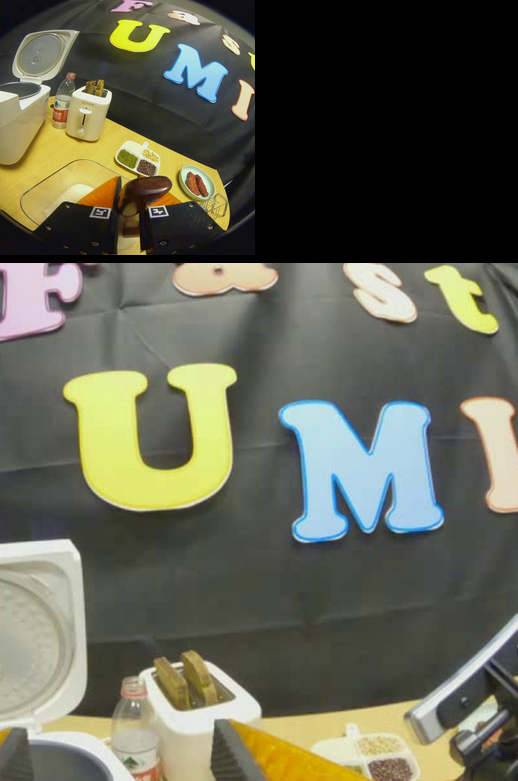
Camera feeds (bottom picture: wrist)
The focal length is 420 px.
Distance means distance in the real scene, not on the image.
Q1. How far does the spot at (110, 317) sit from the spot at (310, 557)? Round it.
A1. 30 in.

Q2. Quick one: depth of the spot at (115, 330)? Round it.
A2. 32 in.

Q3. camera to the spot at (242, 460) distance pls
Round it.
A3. 33 in.

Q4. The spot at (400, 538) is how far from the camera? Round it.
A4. 35 in.

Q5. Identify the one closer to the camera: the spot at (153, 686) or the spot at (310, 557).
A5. The spot at (153, 686).

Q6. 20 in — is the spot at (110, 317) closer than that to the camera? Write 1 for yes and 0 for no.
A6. 0

